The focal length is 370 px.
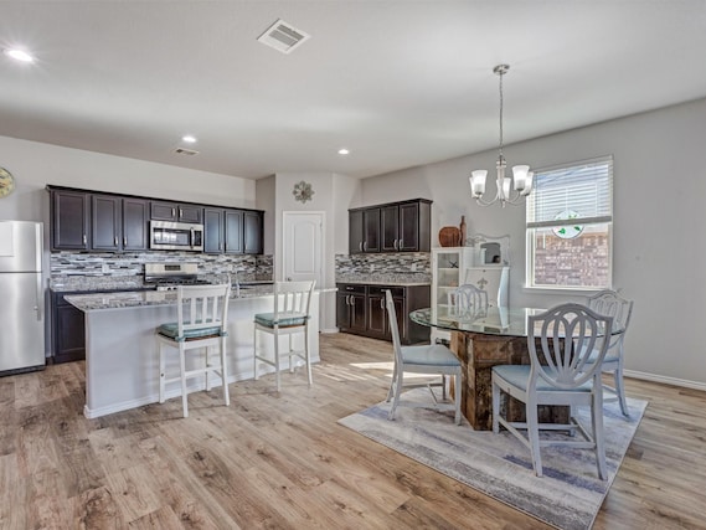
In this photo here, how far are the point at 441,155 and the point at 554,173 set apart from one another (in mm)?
1502

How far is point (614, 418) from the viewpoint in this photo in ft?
9.34

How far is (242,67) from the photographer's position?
2903 millimetres

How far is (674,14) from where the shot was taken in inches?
91.0

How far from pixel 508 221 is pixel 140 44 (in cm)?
429

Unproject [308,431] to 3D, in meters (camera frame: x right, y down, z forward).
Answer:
(-0.32, 1.19, 2.65)

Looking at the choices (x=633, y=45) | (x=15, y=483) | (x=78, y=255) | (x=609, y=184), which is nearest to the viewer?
(x=15, y=483)

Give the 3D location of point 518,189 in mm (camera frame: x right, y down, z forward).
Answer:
(1325, -609, 3017)

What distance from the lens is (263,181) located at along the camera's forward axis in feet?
21.9

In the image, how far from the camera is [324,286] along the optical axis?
631 cm

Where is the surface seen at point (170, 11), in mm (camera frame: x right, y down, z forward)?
(-1108, -1537, 2245)

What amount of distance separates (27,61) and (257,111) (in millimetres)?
1774

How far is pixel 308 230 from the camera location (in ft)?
20.7

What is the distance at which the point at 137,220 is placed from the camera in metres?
5.11

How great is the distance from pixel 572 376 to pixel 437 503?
103 cm

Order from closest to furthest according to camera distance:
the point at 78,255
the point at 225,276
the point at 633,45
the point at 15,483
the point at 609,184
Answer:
the point at 15,483
the point at 633,45
the point at 609,184
the point at 78,255
the point at 225,276

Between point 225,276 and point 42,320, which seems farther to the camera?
point 225,276

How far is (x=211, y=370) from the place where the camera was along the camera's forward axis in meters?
3.09

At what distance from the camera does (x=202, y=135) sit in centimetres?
446

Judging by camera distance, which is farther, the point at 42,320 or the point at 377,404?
the point at 42,320

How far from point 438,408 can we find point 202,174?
207 inches

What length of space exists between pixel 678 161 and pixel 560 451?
10.2ft

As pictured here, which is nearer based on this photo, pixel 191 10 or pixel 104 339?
pixel 191 10
